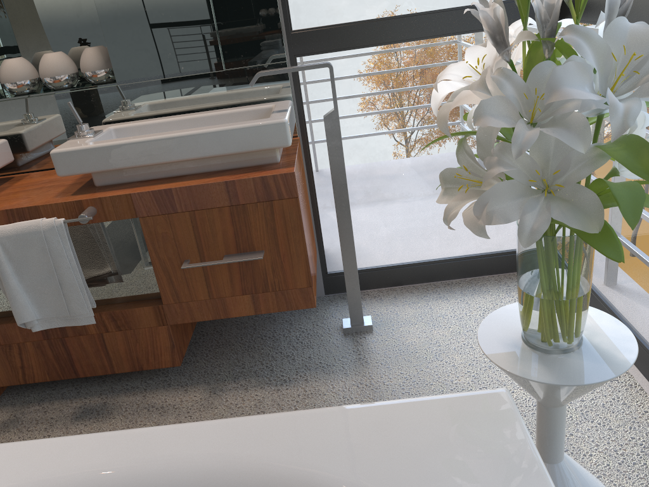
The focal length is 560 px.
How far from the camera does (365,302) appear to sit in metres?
2.33

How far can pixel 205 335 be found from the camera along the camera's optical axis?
2.26 metres

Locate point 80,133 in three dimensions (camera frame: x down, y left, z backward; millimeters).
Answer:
(-346, 809, -1861)

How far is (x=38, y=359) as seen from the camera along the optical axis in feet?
6.47

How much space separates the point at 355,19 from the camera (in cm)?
421

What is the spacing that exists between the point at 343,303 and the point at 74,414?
3.53 ft

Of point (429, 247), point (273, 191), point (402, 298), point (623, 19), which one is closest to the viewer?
point (623, 19)

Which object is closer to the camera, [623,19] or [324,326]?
[623,19]

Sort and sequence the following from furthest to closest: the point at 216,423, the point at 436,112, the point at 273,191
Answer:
the point at 273,191 > the point at 436,112 > the point at 216,423

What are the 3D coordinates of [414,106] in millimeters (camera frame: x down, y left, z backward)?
(-1766, -1218, -7577)

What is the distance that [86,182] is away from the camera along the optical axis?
75.3 inches

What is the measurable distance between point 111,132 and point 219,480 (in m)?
1.45

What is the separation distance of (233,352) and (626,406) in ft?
4.31

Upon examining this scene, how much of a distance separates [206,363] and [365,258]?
15.4 ft

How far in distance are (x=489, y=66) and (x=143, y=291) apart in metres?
1.42

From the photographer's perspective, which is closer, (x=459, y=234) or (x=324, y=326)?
(x=324, y=326)

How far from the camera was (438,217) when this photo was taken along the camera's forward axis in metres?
7.21

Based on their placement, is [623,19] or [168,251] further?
[168,251]

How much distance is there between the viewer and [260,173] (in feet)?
5.71

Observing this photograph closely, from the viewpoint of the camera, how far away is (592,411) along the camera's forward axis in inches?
63.4

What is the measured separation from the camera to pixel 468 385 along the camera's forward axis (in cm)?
178

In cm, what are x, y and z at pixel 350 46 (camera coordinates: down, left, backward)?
(-69, -9, -203)

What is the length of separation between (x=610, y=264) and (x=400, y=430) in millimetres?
5185
